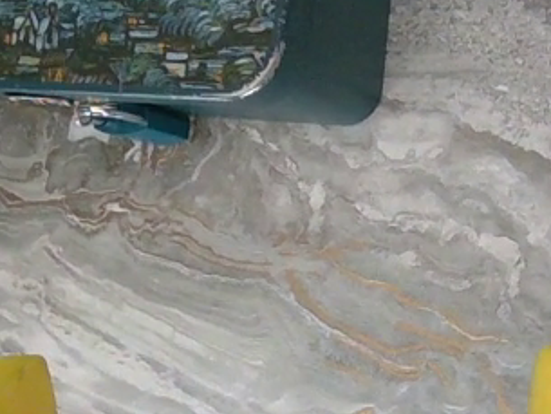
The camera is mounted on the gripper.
- How much distance separates the camera from the spot at x=420, y=219?
1. 21.9 cm 2. 13.0 cm 3. 7.7 cm 4. 36.9 cm
- 1. 21.9 cm
- What distance separates the spot at x=450, y=281 from the camera?
1. 11.3 cm 2. 6.0 cm 3. 21.4 cm 4. 3.2 cm
- 3. 21.4 cm
- How far is the spot at x=156, y=76 from where the picture was taken?
1. 17.3 cm 2. 28.0 cm
- 1. 17.3 cm
